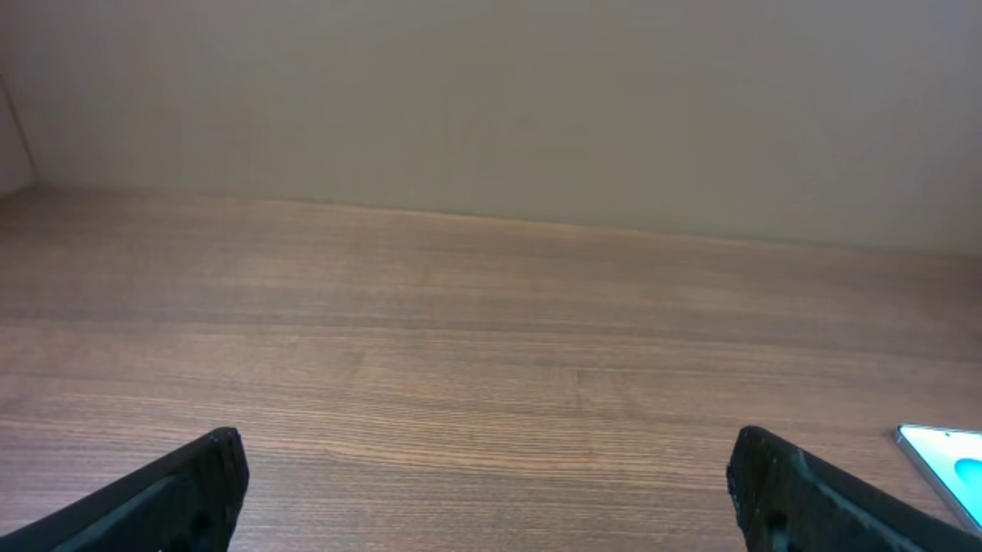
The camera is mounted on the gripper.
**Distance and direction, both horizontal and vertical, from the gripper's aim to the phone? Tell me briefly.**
Correction is 30.4 cm right and 18.0 cm down.

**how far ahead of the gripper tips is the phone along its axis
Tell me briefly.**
The phone: 17.7 cm.

